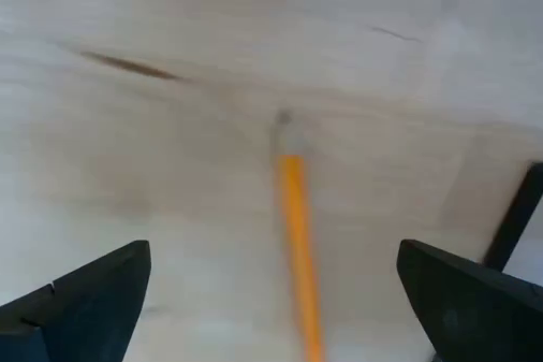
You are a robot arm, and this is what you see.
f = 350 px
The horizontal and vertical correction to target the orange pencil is 1 centimetre to the right and 3 centimetres up.
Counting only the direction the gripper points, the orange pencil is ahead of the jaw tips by 2 centimetres.
